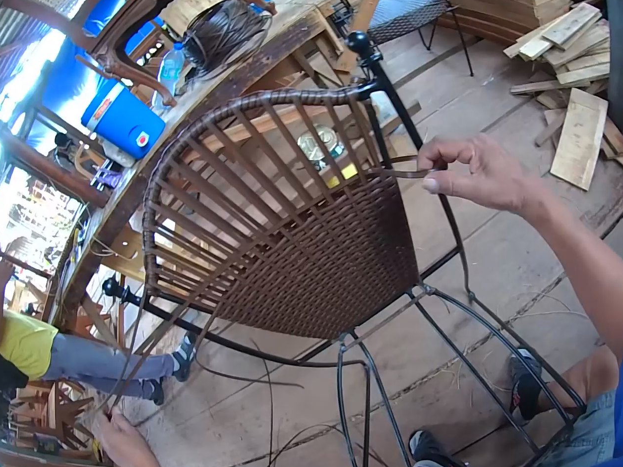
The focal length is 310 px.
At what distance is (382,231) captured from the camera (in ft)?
1.351

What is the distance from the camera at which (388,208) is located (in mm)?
389

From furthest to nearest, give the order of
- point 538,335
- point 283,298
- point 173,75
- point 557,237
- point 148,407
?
1. point 148,407
2. point 173,75
3. point 538,335
4. point 283,298
5. point 557,237

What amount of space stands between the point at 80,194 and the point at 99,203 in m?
0.088

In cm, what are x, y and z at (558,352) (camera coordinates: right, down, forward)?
(72.7, 33.0, 62.4)

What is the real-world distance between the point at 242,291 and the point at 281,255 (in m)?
0.077

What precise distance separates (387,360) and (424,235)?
0.451 m

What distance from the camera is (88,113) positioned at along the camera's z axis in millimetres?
673

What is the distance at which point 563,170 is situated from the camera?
2.639 feet

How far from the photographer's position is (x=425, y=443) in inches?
26.45

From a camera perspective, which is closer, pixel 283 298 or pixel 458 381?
pixel 283 298

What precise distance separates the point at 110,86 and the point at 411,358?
4.154 ft

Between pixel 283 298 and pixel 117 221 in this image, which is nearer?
pixel 283 298

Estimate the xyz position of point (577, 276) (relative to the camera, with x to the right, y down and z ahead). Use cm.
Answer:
(26.7, 3.5, 21.7)

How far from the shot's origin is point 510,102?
3.501ft

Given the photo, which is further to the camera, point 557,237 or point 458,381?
point 458,381

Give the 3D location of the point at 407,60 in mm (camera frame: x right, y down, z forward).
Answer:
(545, -1037, 1530)

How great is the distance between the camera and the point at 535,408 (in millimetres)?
507

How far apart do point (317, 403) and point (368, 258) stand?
766mm

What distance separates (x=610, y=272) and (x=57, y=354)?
1636 mm

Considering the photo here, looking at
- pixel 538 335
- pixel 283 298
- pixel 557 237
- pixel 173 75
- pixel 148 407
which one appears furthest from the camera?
pixel 148 407

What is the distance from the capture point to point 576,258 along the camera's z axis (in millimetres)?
210

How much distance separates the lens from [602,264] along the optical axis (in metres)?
0.190
